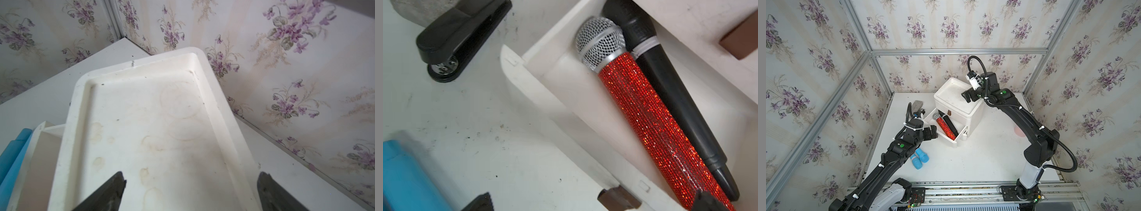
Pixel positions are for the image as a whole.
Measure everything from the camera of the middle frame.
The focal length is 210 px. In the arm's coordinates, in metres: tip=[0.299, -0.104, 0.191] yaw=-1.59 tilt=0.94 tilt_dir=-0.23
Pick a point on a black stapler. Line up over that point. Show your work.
Black stapler: pixel (462, 33)
Going straight down, the gripper lands at: (553, 197)
Gap right in the image ≈ -0.126 m
Gap up in the image ≈ 0.166 m
Image right, in the arm's axes = (cos(yaw), sin(yaw)) = (cos(-1.59), sin(-1.59)) = (-0.019, -1.000)
Image up, in the arm's axes = (-sin(yaw), cos(yaw)) = (1.000, -0.019)
Move = gap right * image right + gap up * image up = -0.126 * (-0.019, -1.000) + 0.166 * (1.000, -0.019) = (0.168, 0.123) m
Goal = tip + move = (0.299, -0.104) + (0.168, 0.123) = (0.467, 0.019) m
Length of the move = sqrt(0.168^2 + 0.123^2) = 0.208 m
Lined up before moving (within 0.02 m)? 0.208 >= 0.02, so no
